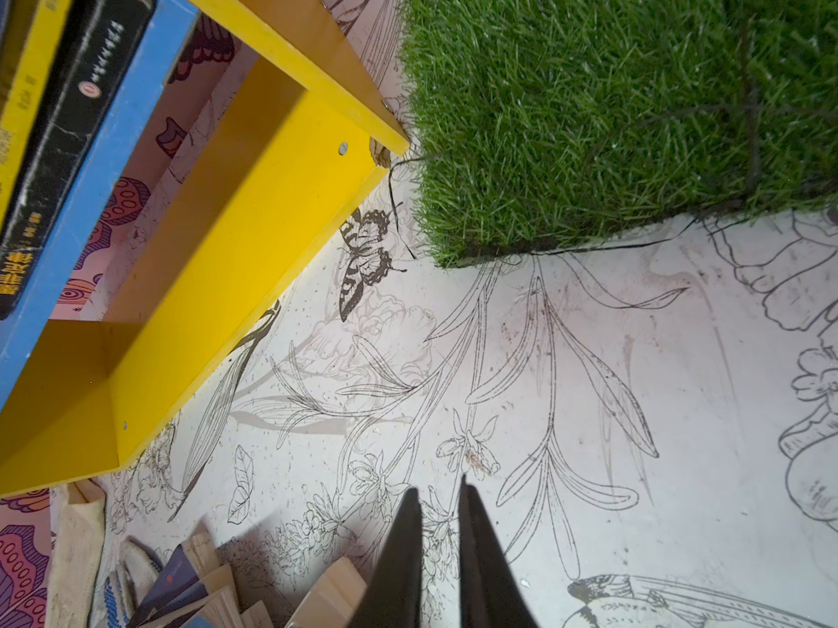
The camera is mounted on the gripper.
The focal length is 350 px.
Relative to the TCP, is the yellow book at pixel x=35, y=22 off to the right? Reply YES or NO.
NO
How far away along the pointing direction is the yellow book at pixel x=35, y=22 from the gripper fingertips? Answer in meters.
0.091 m
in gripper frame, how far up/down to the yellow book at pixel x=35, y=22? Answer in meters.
0.115 m up
